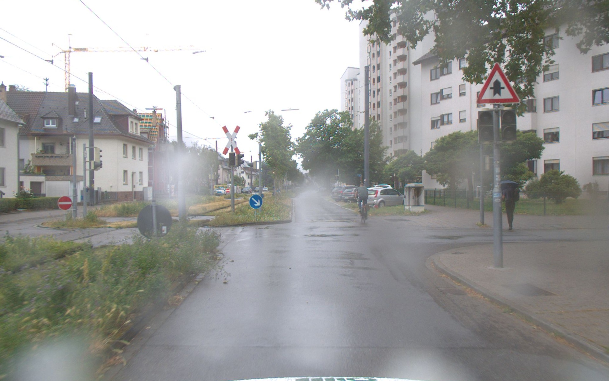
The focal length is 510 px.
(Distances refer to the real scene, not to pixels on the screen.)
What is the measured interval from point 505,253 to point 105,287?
9167 millimetres

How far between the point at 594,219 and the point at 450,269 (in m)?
16.4

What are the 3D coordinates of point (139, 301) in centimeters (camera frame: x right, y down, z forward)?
(-193, 123, 581)

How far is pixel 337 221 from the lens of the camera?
23.4 m

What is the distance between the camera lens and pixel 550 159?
1864 inches

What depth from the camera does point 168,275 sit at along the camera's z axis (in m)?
6.64

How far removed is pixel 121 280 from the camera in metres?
5.96

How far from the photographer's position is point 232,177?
22.2m

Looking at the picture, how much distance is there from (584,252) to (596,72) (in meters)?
38.2

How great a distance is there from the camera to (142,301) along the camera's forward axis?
5880mm

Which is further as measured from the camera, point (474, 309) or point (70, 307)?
point (474, 309)

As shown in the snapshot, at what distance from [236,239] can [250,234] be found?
0.62 meters

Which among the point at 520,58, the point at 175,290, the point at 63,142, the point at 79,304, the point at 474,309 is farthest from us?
the point at 63,142

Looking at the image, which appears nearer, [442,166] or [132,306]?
[132,306]

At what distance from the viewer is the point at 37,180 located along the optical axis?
4393 cm

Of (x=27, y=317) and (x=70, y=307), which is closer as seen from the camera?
(x=27, y=317)

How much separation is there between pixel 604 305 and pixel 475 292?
1.80m

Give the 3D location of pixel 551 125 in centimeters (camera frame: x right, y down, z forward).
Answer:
(2228, -540, 4721)

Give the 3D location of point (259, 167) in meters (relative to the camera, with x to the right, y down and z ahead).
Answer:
(-2.17, -0.82, 22.33)

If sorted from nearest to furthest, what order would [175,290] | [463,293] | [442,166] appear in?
[175,290]
[463,293]
[442,166]

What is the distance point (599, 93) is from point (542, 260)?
43.5 meters

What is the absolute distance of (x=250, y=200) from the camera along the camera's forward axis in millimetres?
21864

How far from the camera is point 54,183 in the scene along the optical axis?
1801 inches
